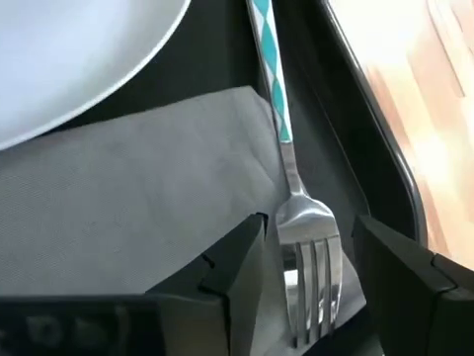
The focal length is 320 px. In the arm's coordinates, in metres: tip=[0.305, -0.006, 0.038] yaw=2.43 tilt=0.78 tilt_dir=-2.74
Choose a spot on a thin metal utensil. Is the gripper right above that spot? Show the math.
Thin metal utensil: pixel (305, 221)
Spot straight below the gripper: (282, 241)
Offset right in the image ≈ 0.010 m
Offset up in the image ≈ 0.008 m
Image right, in the arm's axes = (cos(yaw), sin(yaw)) = (cos(2.43), sin(2.43)) = (-0.757, 0.653)
Image up, in the arm's axes = (-sin(yaw), cos(yaw)) = (-0.653, -0.757)
Move = offset right × image right + offset up × image up = 0.010 × (-0.757, 0.653) + 0.008 × (-0.653, -0.757) = (-0.013, 0.000) m
New position = tip + move = (0.305, -0.006) + (-0.013, 0.000) = (0.292, -0.006) m
Distance to move = √((-0.013)² + 0.000²) = 0.013 m
Lined up (within 0.02 m)? 0.013 < 0.02, so yes
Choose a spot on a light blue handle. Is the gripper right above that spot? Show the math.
Light blue handle: pixel (283, 123)
Spot straight below the gripper: (282, 241)
Offset right in the image ≈ 0.002 m
Offset up in the image ≈ 0.056 m
Image right, in the arm's axes = (cos(yaw), sin(yaw)) = (cos(2.43), sin(2.43)) = (-0.757, 0.653)
Image up, in the arm's axes = (-sin(yaw), cos(yaw)) = (-0.653, -0.757)
Move = offset right × image right + offset up × image up = 0.002 × (-0.757, 0.653) + 0.056 × (-0.653, -0.757) = (-0.038, -0.041) m
New position = tip + move = (0.305, -0.006) + (-0.038, -0.041) = (0.267, -0.047) m
Distance to move = √((-0.038)² + (-0.041)²) = 0.056 m
Lined up (within 0.02 m)? 0.056 ≥ 0.02, so no
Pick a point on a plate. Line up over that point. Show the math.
Plate: pixel (60, 49)
Spot straight below the gripper: (282, 241)
Offset right in the image ≈ -0.092 m
Offset up in the image ≈ 0.067 m
Image right, in the arm's axes = (cos(yaw), sin(yaw)) = (cos(2.43), sin(2.43)) = (-0.757, 0.653)
Image up, in the arm's axes = (-sin(yaw), cos(yaw)) = (-0.653, -0.757)
Move = offset right × image right + offset up × image up = -0.092 × (-0.757, 0.653) + 0.067 × (-0.653, -0.757) = (0.026, -0.111) m
New position = tip + move = (0.305, -0.006) + (0.026, -0.111) = (0.331, -0.117) m
Distance to move = √(0.026² + (-0.111)²) = 0.114 m
Already lined up (within 0.02 m)? 0.114 ≥ 0.02, so no
